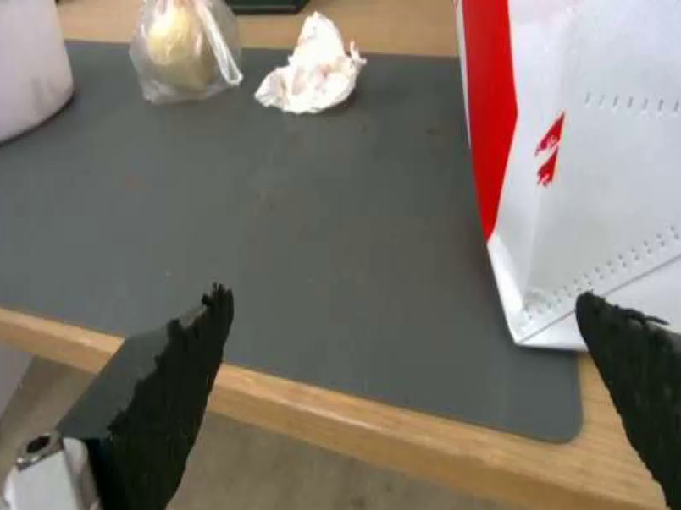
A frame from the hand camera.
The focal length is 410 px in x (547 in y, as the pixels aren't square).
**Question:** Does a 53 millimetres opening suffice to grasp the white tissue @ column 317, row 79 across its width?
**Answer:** No.

